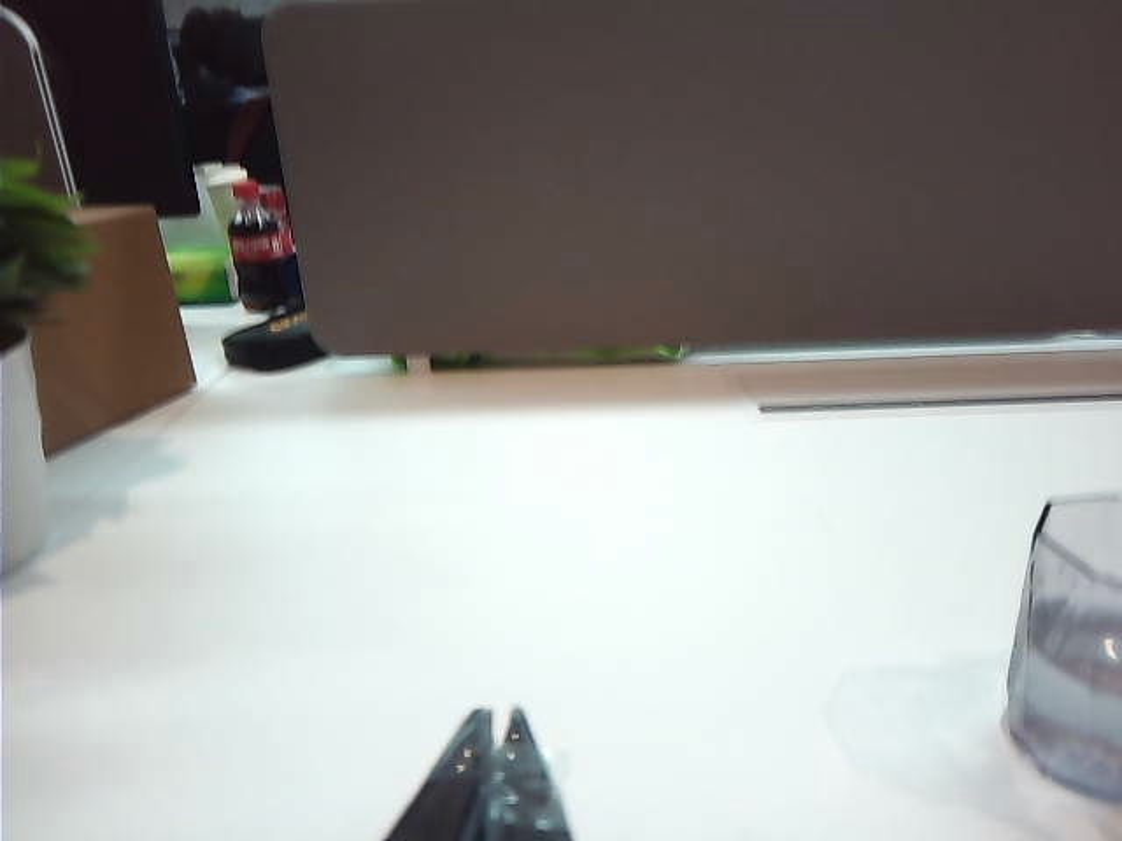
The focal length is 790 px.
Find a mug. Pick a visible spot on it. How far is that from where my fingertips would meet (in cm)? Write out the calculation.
Where the fingertips would meet: pixel (498, 741), depth ≈ 9.5 cm
Mug: pixel (1075, 656), depth ≈ 30.7 cm
Ahead = object depth − fingertip depth = 30.7 − 9.5 = 21.2 cm
Right of the fingertips ≈ 20.1 cm
Down from the fingertips ≈ 5.2 cm
Straight-line distance = √(ahead² + right² + down²) = √(21.2² + 20.1² + 5.2²) = 29.7 cm
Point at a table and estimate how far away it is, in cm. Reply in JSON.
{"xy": [526, 579], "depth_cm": 48.2}
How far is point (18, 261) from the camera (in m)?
0.50
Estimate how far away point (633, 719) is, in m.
0.37
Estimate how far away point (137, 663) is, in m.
0.42
